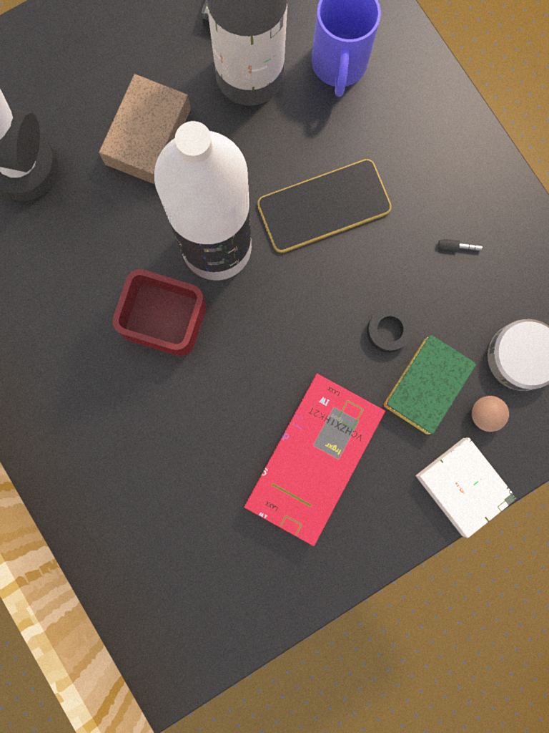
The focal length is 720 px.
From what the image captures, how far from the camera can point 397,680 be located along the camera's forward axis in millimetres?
1700

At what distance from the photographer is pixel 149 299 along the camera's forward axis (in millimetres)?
897

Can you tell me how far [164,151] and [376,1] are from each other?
36.1cm

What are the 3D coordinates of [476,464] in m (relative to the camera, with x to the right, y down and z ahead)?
(0.239, 0.116, 0.855)

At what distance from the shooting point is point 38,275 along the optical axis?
2.959ft

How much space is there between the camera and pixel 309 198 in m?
0.911

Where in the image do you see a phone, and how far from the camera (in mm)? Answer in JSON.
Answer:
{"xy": [324, 205], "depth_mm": 910}

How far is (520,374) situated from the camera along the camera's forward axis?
0.861 meters

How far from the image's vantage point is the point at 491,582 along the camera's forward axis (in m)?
1.732

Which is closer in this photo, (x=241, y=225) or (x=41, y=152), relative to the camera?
(x=241, y=225)

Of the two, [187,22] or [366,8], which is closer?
[366,8]

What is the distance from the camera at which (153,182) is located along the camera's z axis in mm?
912

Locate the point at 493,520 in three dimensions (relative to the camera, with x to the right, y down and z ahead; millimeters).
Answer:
(531, 372, 1750)

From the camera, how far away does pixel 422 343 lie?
2.950ft

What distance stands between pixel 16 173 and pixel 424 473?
60.5 cm

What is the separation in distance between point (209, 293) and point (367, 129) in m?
0.296

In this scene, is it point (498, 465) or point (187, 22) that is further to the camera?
point (187, 22)

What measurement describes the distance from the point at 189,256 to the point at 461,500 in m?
0.425
